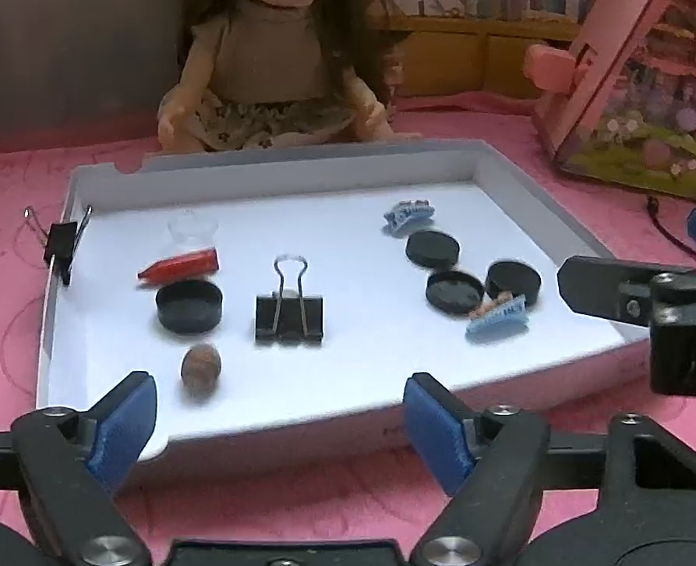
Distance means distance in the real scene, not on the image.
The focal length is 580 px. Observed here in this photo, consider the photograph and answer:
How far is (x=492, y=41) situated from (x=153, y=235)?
0.42 m

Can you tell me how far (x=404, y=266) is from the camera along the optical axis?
34.8 centimetres

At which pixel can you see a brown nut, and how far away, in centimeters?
(200, 368), 24.5 centimeters

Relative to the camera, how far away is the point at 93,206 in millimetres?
357

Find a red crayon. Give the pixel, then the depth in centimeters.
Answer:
(181, 267), 30.6 centimeters

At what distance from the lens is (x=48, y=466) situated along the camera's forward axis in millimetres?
75

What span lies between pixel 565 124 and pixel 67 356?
415 millimetres

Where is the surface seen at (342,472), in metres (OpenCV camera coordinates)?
(-0.001, 0.077, 0.228)

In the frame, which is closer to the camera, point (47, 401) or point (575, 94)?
point (47, 401)

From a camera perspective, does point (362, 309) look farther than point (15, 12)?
No

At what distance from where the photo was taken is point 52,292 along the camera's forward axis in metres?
0.25

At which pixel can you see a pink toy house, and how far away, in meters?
[658, 61], 0.417 meters

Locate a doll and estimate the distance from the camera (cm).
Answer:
(278, 47), 42.9 cm

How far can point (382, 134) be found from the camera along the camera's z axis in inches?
18.20

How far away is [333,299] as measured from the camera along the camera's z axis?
31.7cm

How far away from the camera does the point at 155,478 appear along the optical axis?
7.93 inches

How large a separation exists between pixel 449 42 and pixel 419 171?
0.707 ft

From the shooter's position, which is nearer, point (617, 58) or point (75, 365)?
point (75, 365)

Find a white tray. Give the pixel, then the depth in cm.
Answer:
(535, 195), 38.1 cm

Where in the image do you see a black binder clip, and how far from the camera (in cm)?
(288,313), 28.5 cm

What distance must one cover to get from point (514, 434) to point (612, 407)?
20.5 centimetres

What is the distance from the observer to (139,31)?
0.45m

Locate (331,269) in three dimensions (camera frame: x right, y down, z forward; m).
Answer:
(-0.009, -0.008, 0.338)
